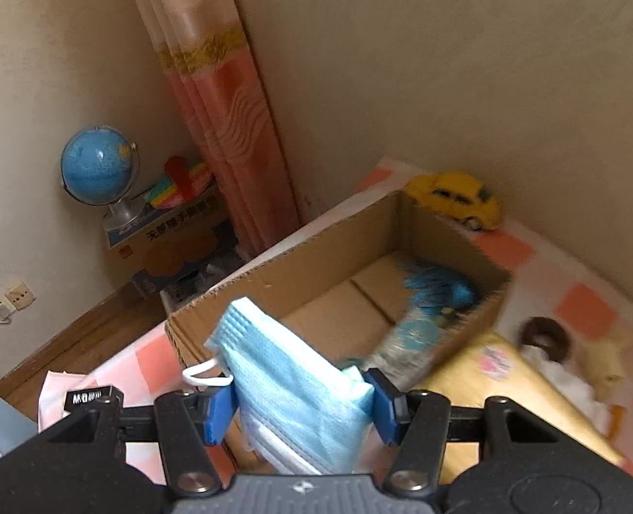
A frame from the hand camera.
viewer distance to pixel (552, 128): 26.7 centimetres.
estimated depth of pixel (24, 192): 77.4 centimetres.
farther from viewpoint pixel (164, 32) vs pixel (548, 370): Pixel (164, 32).
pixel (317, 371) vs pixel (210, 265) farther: Pixel (210, 265).
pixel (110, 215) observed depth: 90.9 centimetres.
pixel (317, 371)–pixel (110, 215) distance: 99.4 centimetres.
